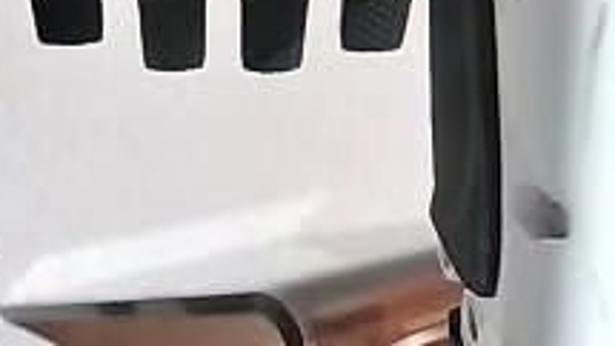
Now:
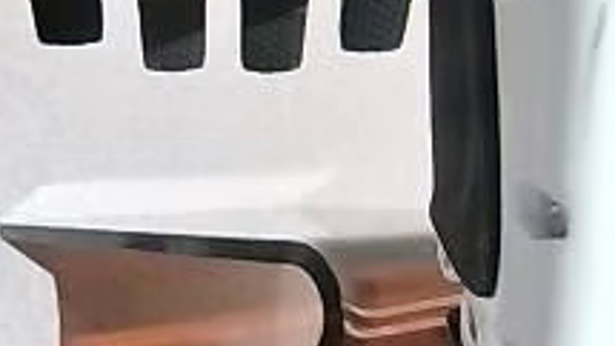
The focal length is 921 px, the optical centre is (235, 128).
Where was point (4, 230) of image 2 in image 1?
[5, 311]
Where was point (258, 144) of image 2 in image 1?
[247, 184]
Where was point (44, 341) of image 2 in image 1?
out of view
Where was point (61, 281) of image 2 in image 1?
out of view
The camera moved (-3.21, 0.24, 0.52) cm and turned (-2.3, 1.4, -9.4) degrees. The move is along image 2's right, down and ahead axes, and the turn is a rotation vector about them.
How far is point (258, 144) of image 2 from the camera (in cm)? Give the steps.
Match in image 1: (247, 184)
Lens distortion: small
With the camera's turn undone = (247, 184) rotated by (2.3, -1.4, 9.4) degrees = (218, 146)
Shift in x = 218 − 258 = -40 px
Pixels from centre = 218 − 235 = -17 px
Depth = (focal length × move right − pixels from centre × move ahead) / shift = (921 × (-3.21) − (-17) × 0.52) / (-40) = (-2956.41 − (-8.84)) / (-40) = -2947.57 / (-40) = 73.7 cm
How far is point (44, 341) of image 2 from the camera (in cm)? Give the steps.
Match in image 1: out of view, so can't triangulate
Depth by eye ≈ 62.3 cm
